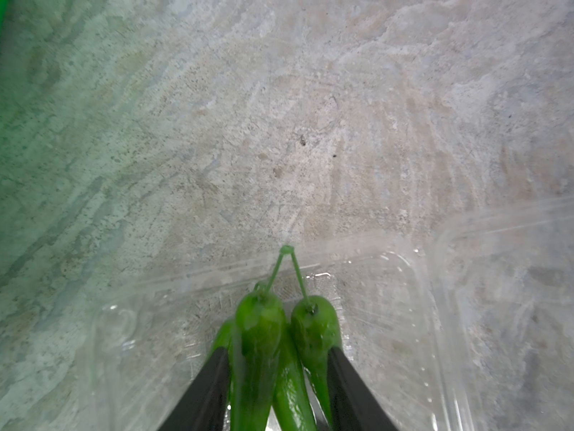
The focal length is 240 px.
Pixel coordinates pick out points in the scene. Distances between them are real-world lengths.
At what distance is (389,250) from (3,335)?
0.22m

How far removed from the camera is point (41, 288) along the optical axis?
0.399ft

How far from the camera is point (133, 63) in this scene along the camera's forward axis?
0.481 feet

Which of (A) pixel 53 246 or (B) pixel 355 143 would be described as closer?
(A) pixel 53 246

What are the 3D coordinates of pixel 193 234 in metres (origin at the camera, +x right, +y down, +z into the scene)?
(-0.055, 0.010, 0.140)

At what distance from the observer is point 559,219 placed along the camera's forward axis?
0.19 meters

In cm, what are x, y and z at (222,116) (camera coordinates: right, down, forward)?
(-4.1, -5.9, 15.2)

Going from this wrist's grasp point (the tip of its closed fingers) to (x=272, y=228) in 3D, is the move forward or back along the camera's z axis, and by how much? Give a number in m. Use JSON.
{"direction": "forward", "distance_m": 0.054}

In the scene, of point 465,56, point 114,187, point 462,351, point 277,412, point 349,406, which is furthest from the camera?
point 465,56

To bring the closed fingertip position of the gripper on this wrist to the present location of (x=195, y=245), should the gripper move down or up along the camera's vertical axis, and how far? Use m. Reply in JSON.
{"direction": "up", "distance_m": 0.036}

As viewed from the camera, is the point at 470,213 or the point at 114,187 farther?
the point at 470,213

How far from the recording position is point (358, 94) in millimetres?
172

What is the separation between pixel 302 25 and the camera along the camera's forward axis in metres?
0.17

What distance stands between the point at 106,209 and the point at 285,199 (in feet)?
0.34

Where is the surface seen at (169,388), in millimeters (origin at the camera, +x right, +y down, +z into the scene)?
(-64, 87, 126)

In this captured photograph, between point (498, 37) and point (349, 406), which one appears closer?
point (349, 406)

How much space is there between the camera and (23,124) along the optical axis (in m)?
0.13

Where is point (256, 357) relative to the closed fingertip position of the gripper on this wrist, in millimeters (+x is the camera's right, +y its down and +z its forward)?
(-10, 4, 5)

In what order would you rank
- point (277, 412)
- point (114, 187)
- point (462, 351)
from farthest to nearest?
point (462, 351), point (114, 187), point (277, 412)

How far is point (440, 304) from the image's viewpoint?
6.34 inches

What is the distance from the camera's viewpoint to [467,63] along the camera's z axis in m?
0.19

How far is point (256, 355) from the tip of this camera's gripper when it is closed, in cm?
1.1

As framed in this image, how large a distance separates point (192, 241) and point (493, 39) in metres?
0.27

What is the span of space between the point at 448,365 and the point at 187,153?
0.21 m

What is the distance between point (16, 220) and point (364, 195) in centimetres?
20.1

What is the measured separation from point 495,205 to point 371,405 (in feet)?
0.59

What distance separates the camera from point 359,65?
0.576 ft
